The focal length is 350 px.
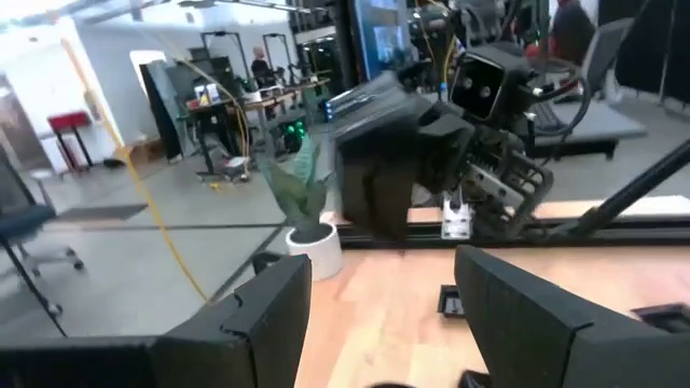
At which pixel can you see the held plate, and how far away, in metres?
(377, 162), 0.248 metres

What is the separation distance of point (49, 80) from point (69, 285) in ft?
14.04

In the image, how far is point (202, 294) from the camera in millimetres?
2158

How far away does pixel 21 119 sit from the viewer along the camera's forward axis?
5.16m

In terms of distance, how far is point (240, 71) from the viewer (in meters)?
5.10

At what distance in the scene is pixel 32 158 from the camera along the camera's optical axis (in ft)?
17.31

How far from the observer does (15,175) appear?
269.6 centimetres

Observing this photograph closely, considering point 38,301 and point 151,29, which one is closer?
point 38,301

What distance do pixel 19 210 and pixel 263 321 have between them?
3535 mm

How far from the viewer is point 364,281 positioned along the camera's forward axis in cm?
59.8

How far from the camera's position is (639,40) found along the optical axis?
396.9cm

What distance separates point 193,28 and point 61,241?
3364 millimetres

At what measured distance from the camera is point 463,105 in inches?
11.57

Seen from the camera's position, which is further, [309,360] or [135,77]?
[135,77]

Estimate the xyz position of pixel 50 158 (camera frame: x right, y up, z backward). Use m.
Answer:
(-4.746, 0.609, -5.504)

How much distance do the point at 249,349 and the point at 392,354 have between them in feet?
1.41

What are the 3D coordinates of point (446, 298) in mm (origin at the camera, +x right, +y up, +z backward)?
(145, -147, -508)

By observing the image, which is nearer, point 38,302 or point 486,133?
point 486,133
